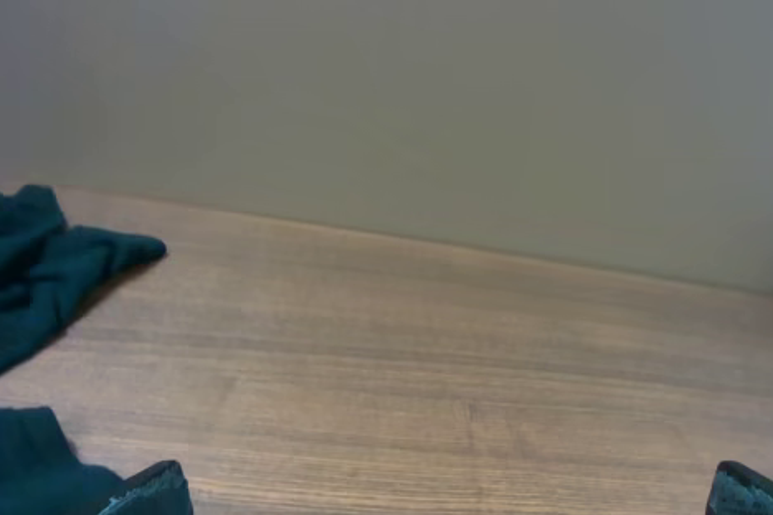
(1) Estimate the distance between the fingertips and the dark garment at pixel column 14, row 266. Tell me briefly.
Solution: 0.440 m from the fingertips.
